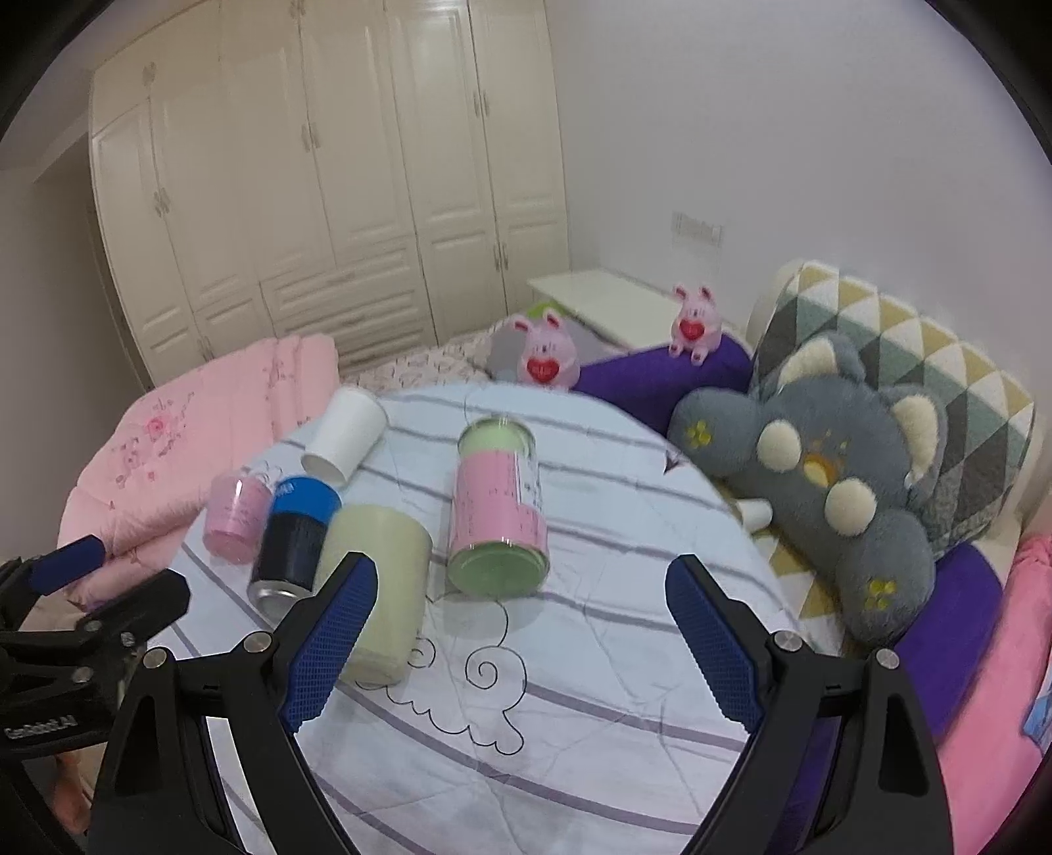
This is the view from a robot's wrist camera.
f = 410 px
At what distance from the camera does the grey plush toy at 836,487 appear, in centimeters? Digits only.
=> 51.6
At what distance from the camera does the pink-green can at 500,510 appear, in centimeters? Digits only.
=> 25.9
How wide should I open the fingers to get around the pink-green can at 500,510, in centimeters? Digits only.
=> 6.3
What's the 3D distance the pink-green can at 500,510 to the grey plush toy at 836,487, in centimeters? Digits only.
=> 59.4
